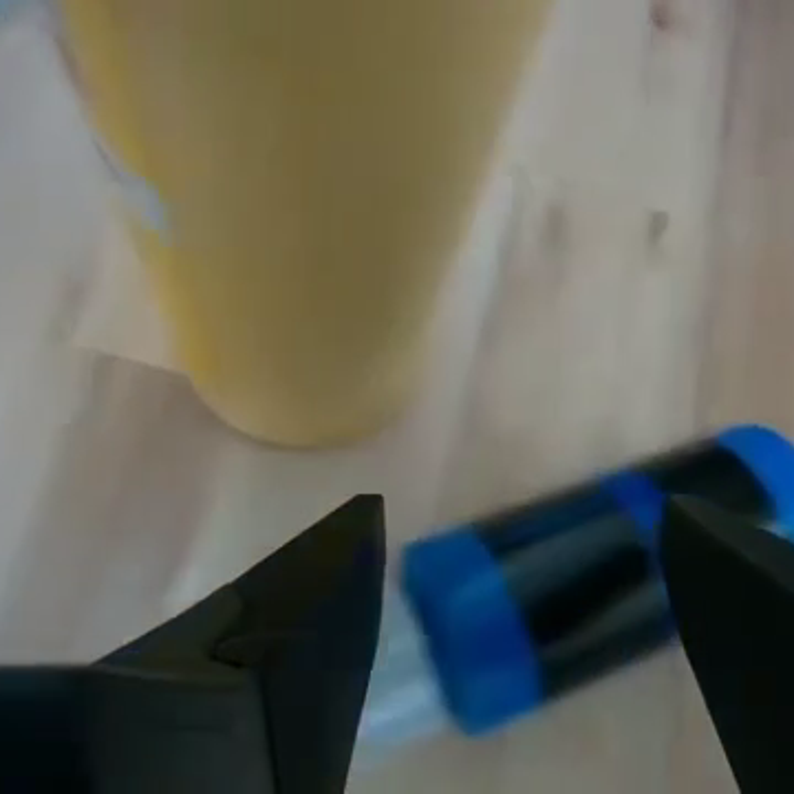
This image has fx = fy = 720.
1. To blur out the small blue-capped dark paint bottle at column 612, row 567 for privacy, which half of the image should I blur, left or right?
right
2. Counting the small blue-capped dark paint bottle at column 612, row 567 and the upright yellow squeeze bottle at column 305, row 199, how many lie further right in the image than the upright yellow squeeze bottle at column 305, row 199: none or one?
one
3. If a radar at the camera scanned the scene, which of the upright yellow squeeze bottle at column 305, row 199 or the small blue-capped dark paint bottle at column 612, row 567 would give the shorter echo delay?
the upright yellow squeeze bottle
